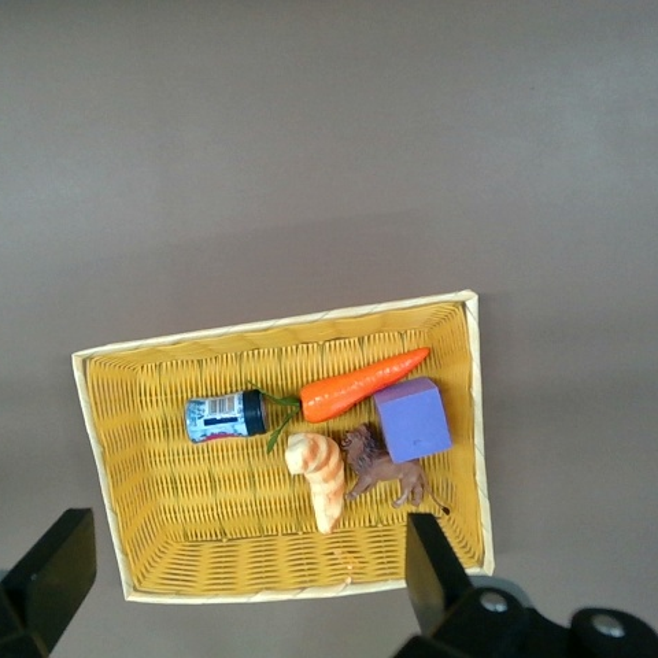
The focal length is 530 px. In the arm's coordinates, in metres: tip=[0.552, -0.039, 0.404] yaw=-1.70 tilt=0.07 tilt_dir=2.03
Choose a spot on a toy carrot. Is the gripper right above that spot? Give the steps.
Toy carrot: at (325, 398)
Where the gripper would land: (298, 335)
Offset right in the image: about 0.025 m
Offset up in the image: about -0.064 m
Image right, in the arm's axes = (cos(yaw), sin(yaw)) = (cos(-1.70), sin(-1.70)) = (-0.129, -0.992)
Image up, in the arm's axes = (-sin(yaw), cos(yaw)) = (0.992, -0.129)
Move = offset right * image right + offset up * image up = 0.025 * (-0.129, -0.992) + (-0.064) * (0.992, -0.129) = (-0.067, -0.017) m
New position = tip + move = (0.552, -0.039) + (-0.067, -0.017) = (0.485, -0.056) m
Length of the move = sqrt((-0.067)^2 + (-0.017)^2) = 0.069 m
Lined up (within 0.02 m)? 0.069 >= 0.02, so no
